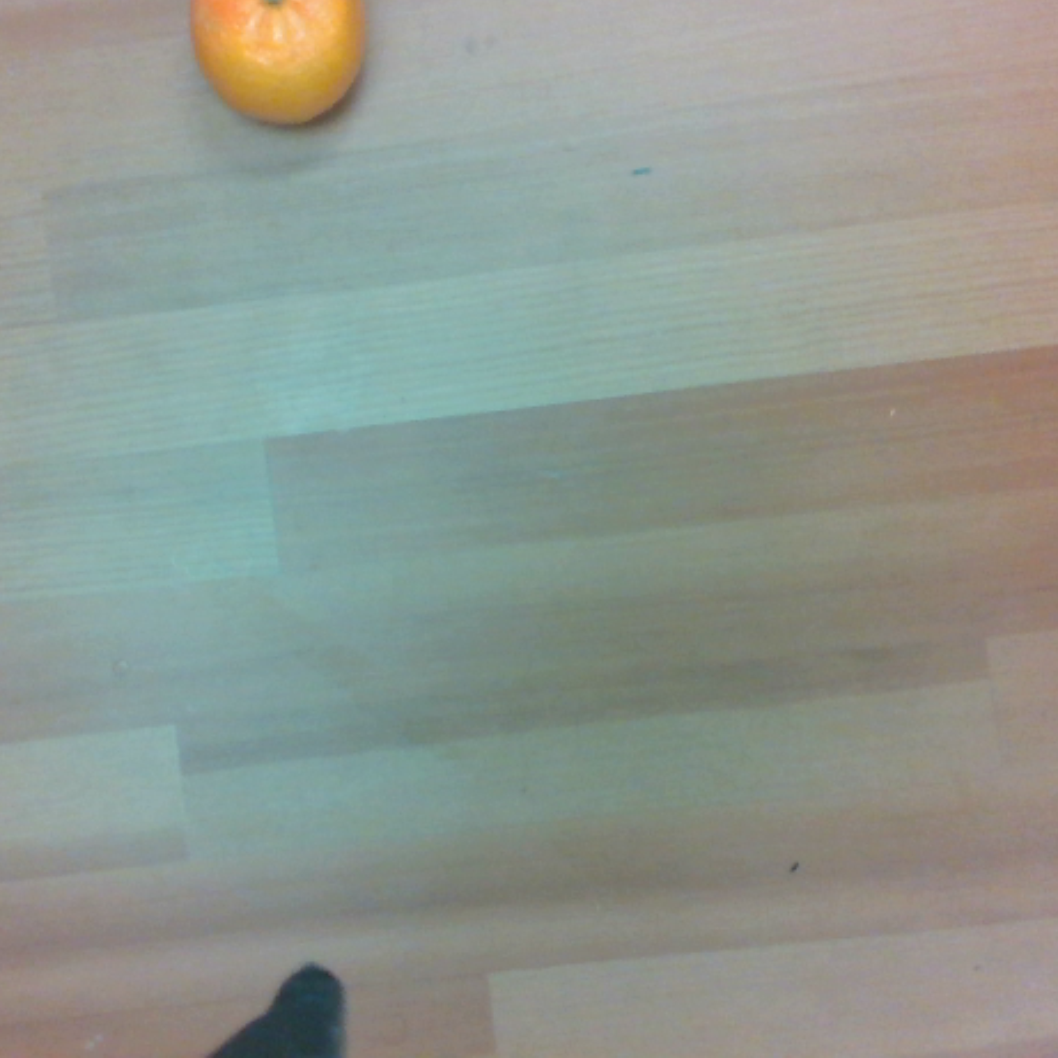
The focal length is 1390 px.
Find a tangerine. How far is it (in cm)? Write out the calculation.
Position in the image: (276, 33)
Edges: (193, 41), (363, 41)
Size in pixels = 363 - 193 = 170 px
Real size ~ 4.8 cm
Distance from the camera = focal length * real size / size in pixels = 1390 * 4.8 / 170 = 39.2 cm
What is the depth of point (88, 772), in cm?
41.9
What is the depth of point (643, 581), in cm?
41.8
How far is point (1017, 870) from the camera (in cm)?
41.4
